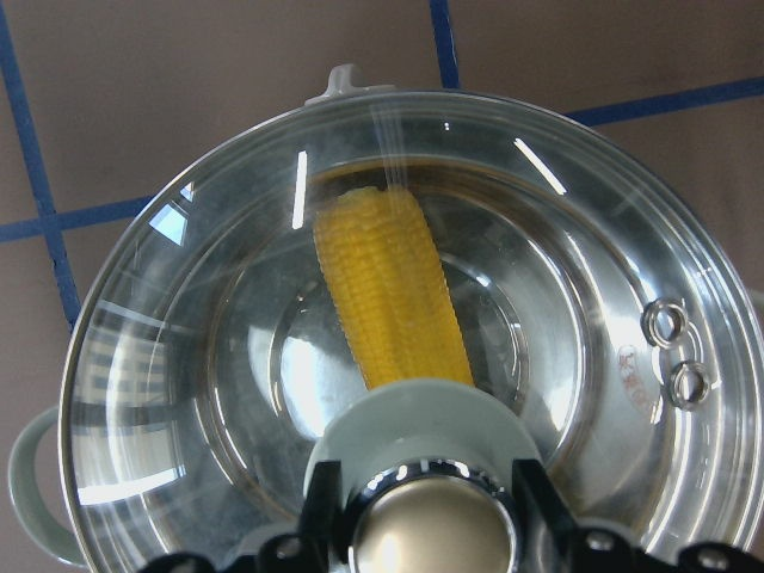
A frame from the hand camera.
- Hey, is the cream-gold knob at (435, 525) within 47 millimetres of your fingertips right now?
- Yes
